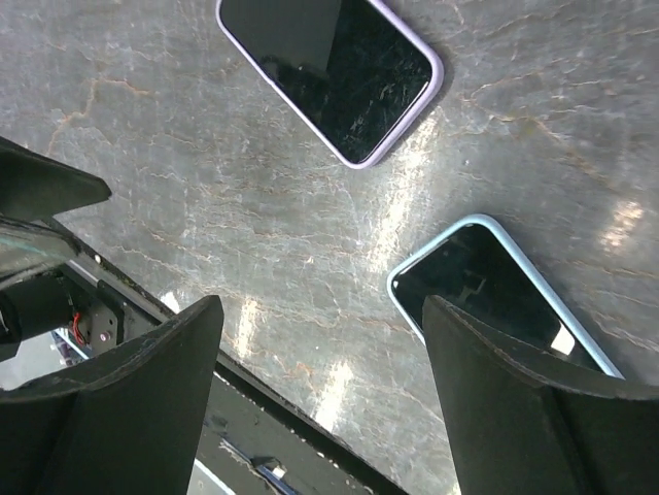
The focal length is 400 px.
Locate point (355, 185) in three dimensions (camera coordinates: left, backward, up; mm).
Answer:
(-18, -250, 39)

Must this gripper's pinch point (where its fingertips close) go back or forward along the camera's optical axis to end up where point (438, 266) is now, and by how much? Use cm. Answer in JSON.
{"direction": "forward", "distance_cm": 7.4}

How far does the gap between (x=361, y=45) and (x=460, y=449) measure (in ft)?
0.64

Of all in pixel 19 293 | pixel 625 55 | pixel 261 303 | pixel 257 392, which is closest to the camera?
pixel 625 55

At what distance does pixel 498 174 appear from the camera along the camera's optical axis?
0.21 meters

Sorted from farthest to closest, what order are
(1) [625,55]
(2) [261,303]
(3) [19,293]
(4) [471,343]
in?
(3) [19,293], (2) [261,303], (1) [625,55], (4) [471,343]

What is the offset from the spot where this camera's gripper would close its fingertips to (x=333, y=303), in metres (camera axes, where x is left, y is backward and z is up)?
(-0.006, -0.131, -0.017)

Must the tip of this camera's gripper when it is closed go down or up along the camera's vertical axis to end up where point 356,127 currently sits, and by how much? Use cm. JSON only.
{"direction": "up", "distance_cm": 8.9}

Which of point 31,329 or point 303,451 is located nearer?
point 303,451

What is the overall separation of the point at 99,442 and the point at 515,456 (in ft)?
0.25

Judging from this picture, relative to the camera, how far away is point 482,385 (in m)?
0.09

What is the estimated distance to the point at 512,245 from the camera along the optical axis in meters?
0.20

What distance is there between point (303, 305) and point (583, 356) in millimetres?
175

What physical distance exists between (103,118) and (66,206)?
0.17 m

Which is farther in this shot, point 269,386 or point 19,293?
point 19,293

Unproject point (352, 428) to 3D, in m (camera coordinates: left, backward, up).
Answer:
(-0.019, -0.297, -0.133)

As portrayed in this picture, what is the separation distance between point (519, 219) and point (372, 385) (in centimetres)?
14.8

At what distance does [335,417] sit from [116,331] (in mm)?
261

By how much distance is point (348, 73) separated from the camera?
0.22m

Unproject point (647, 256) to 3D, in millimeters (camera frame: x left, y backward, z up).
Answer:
(-146, -182, -4)

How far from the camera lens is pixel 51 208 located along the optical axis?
0.789 ft

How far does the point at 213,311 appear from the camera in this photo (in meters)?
0.14

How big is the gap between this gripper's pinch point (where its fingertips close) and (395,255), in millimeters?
109

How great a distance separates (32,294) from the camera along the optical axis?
421 mm

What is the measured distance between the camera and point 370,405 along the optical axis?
28.4 centimetres

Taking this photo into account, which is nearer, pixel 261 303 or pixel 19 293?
pixel 261 303

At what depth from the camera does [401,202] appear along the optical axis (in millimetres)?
237
